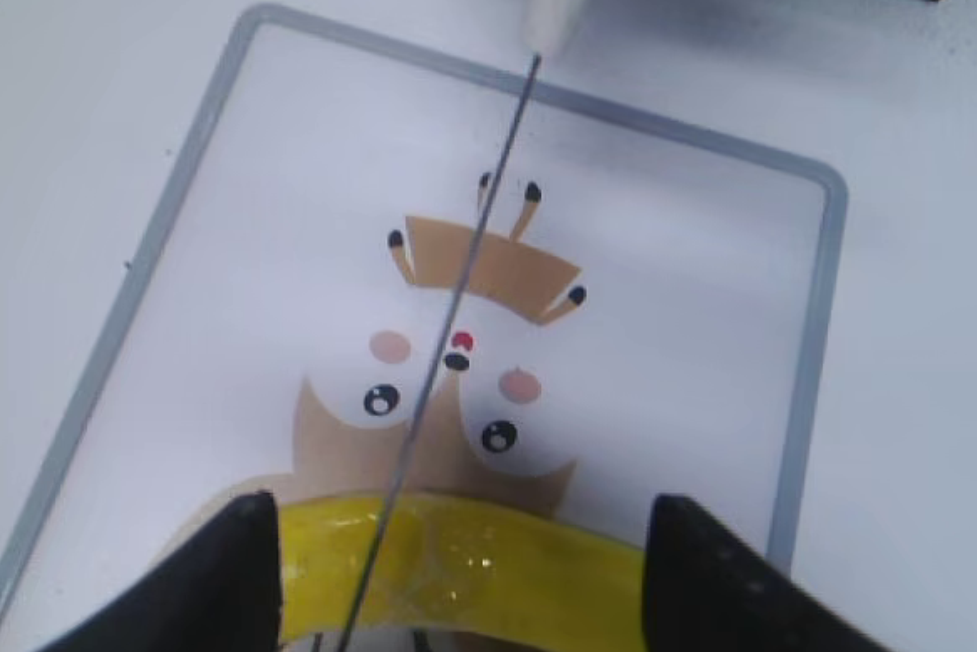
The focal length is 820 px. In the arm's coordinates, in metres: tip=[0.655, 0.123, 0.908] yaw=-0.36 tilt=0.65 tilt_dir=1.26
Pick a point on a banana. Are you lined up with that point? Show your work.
Banana: pixel (463, 565)
Where the gripper would land if it went straight down: (468, 572)
Gap right in the image ~ -0.001 m
Gap up in the image ~ 0.002 m
Image right, in the arm's axes = (cos(yaw), sin(yaw)) = (cos(-0.36), sin(-0.36)) = (0.936, -0.352)
Image up, in the arm's axes = (-sin(yaw), cos(yaw)) = (0.352, 0.936)
Move = gap right * image right + gap up * image up = -0.001 * (0.936, -0.352) + 0.002 * (0.352, 0.936) = (0.000, 0.002) m
Target = tip + move = (0.655, 0.123) + (0.000, 0.002) = (0.655, 0.125) m
Length of the move = sqrt(0.000**2 + 0.002**2) = 0.002 m
Lined up (within 0.02 m)? 0.002 < 0.02, so yes
